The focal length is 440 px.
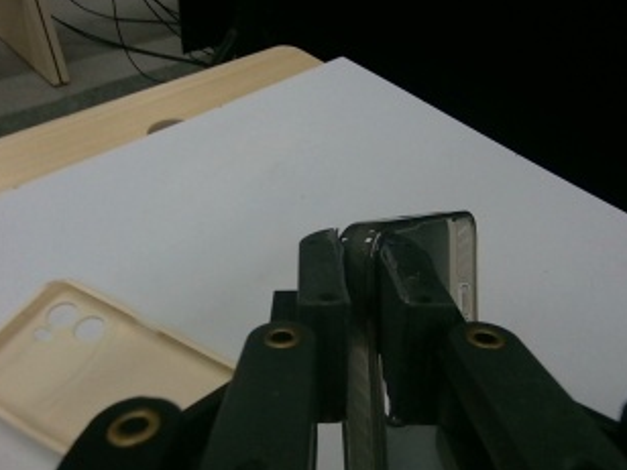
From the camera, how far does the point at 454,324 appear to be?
7.6 cm

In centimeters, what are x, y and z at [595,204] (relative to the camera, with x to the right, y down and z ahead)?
(27.5, -3.0, 42.5)

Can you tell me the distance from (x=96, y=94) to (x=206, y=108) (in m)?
1.291

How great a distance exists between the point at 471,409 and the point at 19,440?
255mm

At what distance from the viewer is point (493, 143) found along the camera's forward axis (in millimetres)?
474

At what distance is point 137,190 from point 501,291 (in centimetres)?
30.0

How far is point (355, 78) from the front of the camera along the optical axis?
1.732ft

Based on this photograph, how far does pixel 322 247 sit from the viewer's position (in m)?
0.103

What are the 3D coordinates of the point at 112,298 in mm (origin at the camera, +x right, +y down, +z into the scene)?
(-132, 41, 289)

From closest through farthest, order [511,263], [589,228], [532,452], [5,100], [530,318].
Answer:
1. [532,452]
2. [530,318]
3. [511,263]
4. [589,228]
5. [5,100]

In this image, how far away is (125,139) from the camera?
0.430 m

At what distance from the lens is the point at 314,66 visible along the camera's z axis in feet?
1.907

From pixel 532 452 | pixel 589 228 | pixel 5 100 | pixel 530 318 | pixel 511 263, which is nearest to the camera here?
pixel 532 452

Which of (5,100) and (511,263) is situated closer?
(511,263)

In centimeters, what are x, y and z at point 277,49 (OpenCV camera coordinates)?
(-4.8, -25.2, 60.0)

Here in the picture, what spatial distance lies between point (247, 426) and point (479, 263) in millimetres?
333

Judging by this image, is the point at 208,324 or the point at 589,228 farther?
the point at 589,228

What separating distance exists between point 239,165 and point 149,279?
13.9 cm

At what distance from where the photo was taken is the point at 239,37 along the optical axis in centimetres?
138.9

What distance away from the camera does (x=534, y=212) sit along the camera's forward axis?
406 mm

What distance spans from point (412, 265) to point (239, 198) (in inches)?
11.54

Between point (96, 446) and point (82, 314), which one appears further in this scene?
point (82, 314)

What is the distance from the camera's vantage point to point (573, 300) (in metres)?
0.342
